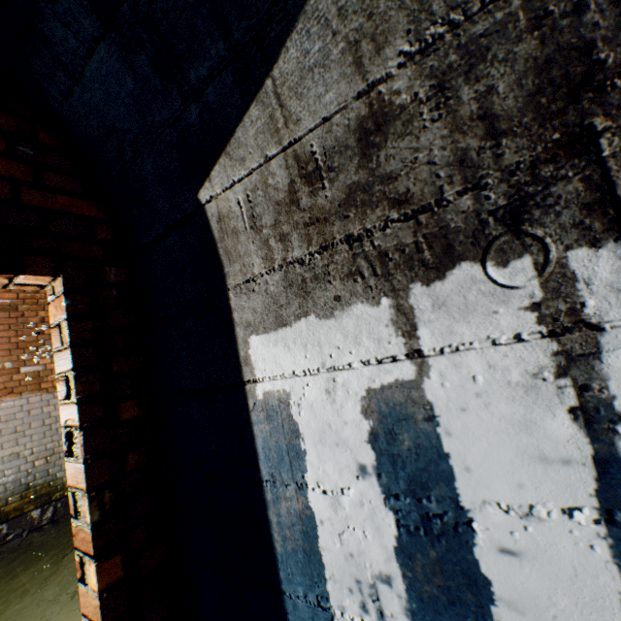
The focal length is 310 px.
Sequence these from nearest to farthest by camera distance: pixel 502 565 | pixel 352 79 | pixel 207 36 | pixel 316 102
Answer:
1. pixel 502 565
2. pixel 352 79
3. pixel 316 102
4. pixel 207 36

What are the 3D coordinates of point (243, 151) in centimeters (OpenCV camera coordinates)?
(-22, -52, 102)

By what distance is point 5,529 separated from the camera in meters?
4.09

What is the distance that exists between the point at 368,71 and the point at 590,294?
705mm

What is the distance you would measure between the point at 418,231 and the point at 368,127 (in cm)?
30

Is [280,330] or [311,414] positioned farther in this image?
[280,330]

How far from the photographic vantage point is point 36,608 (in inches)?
127

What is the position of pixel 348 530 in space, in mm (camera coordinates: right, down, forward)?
(106, 605, 855)

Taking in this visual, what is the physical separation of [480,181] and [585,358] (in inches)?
15.7

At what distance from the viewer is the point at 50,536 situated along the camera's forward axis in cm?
422

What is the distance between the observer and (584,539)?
1.88ft

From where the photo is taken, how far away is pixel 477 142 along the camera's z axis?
66 centimetres

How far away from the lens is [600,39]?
0.55 meters

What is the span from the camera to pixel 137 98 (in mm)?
1148

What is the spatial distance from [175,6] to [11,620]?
17.1 ft

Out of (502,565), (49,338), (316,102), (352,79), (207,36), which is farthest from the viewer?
(49,338)

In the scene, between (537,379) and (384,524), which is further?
(384,524)

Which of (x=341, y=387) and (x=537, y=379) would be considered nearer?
(x=537, y=379)

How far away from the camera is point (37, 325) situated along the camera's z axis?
15.8 feet

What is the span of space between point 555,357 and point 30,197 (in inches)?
68.7

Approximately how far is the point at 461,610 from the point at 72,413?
4.42ft

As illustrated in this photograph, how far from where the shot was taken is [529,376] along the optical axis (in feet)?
2.03

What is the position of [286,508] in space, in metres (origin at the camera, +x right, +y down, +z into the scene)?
(-0.07, 0.63, 0.98)
